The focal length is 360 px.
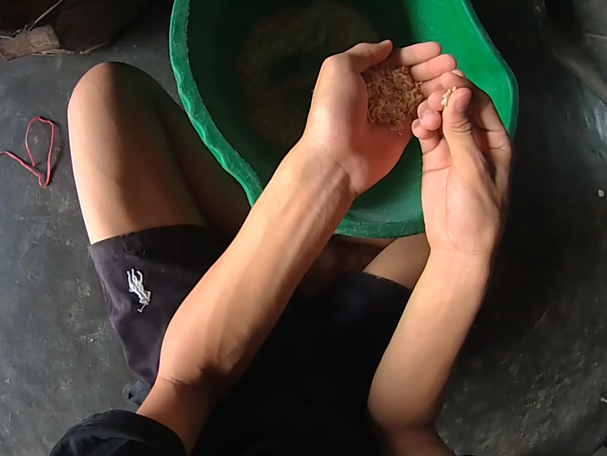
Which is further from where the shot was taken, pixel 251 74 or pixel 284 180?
pixel 251 74

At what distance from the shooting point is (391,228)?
399mm

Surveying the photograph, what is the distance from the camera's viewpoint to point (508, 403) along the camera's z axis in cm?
80.2

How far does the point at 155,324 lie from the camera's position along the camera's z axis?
0.331m

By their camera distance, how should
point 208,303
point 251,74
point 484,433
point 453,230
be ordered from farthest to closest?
point 484,433 > point 251,74 > point 208,303 > point 453,230

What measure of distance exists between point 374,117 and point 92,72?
301 millimetres

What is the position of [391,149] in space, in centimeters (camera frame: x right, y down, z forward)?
(6.7, -6.0, 26.1)

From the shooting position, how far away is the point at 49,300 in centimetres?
47.7

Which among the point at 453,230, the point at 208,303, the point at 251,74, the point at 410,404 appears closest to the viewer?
the point at 453,230

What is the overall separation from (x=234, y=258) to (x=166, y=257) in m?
0.117

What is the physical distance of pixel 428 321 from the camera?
11.05 inches

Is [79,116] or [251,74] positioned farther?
[251,74]

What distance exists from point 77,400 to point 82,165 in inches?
18.22

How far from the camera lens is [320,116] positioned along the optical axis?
0.229 meters

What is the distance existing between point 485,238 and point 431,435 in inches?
8.74

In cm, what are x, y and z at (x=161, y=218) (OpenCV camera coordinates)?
(-14.5, -1.2, 34.7)

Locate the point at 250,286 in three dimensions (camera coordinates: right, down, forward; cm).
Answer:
(-3.9, 4.4, 26.1)

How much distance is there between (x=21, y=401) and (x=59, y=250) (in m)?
0.337

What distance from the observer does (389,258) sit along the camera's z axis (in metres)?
0.489

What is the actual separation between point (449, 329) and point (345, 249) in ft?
0.781

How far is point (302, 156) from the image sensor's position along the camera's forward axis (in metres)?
0.237

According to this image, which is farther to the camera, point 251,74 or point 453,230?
point 251,74

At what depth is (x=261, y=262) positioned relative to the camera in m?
0.256
